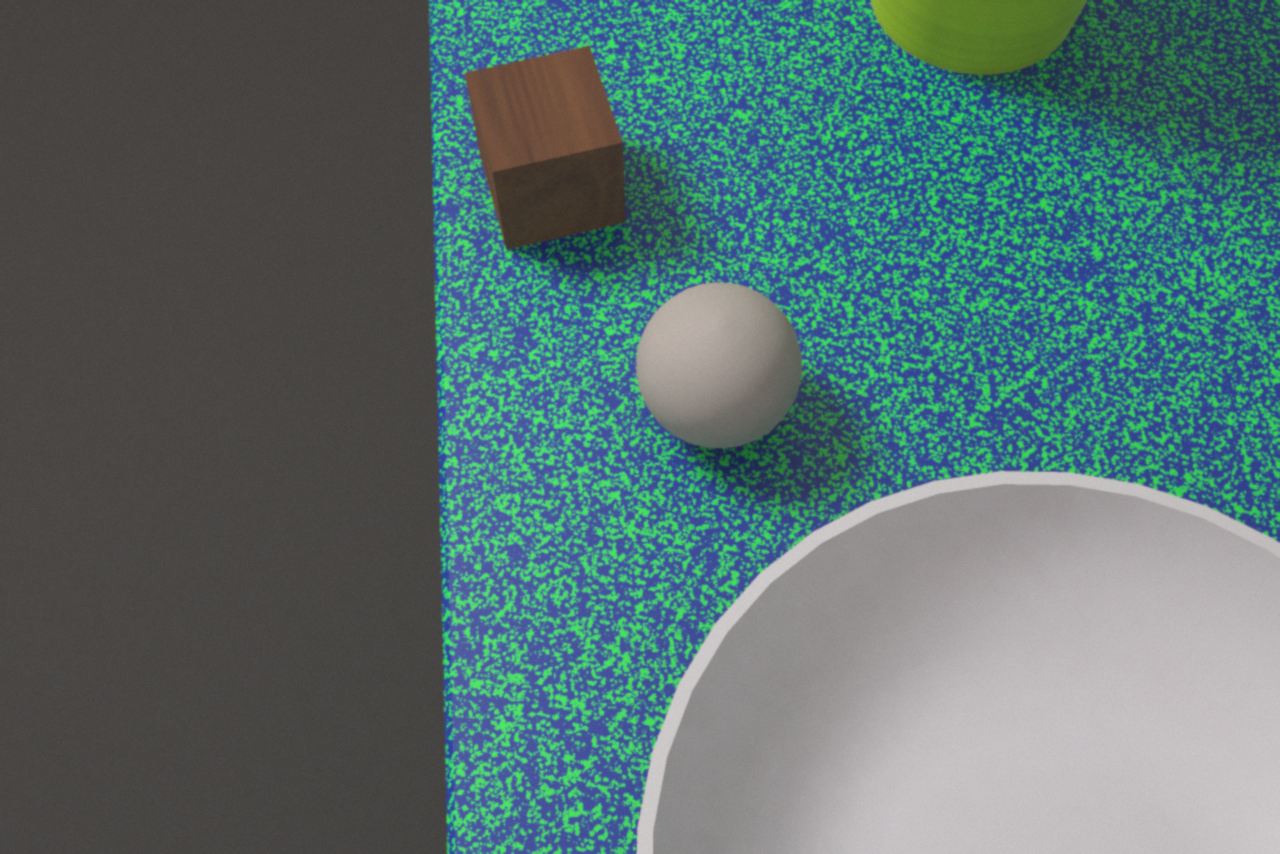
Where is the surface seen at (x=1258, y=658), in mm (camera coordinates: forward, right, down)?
(288, 133, 50)

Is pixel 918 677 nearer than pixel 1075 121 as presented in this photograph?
Yes

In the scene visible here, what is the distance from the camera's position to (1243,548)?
0.926ft

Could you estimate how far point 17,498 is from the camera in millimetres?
1069

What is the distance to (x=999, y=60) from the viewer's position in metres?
0.384

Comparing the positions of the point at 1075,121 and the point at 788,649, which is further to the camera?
the point at 1075,121

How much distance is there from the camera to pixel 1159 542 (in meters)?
0.290

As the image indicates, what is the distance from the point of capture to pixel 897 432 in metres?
0.337

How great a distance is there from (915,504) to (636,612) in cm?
7.2

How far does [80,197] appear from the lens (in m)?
1.206

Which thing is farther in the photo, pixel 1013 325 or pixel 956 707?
pixel 1013 325

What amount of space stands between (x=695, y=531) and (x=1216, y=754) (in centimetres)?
12.5

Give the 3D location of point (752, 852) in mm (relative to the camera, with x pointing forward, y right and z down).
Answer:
(278, 23, 88)

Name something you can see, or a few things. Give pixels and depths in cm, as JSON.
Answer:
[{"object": "block", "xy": [548, 146], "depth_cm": 33.7}]

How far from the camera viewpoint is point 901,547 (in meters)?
0.293

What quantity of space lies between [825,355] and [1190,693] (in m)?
0.118

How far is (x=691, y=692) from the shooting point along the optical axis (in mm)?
267

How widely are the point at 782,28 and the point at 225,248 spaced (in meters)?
0.879
